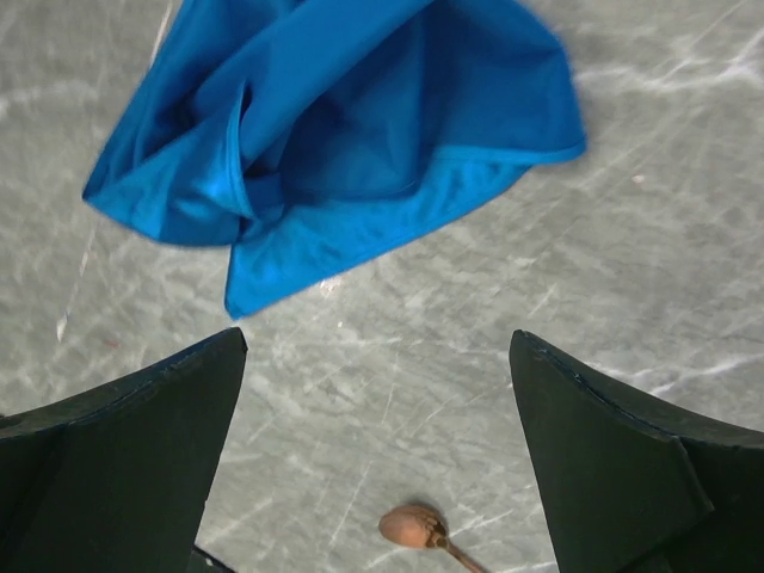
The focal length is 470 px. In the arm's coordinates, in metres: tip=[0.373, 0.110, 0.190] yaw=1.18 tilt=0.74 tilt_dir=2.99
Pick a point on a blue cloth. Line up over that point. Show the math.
Blue cloth: pixel (308, 134)
Where the gripper would land: (441, 270)
Offset right in the image ≈ -0.082 m
Offset up in the image ≈ 0.088 m
Image right, in the arm's axes = (cos(yaw), sin(yaw)) = (cos(1.18), sin(1.18)) = (0.381, 0.925)
Image up, in the arm's axes = (-sin(yaw), cos(yaw)) = (-0.925, 0.381)
Move = offset right × image right + offset up × image up = -0.082 × (0.381, 0.925) + 0.088 × (-0.925, 0.381) = (-0.113, -0.042) m
New position = tip + move = (0.373, 0.110) + (-0.113, -0.042) = (0.260, 0.068) m
Distance to move = √((-0.113)² + (-0.042)²) = 0.121 m
Already lined up (within 0.02 m)? 0.121 ≥ 0.02, so no
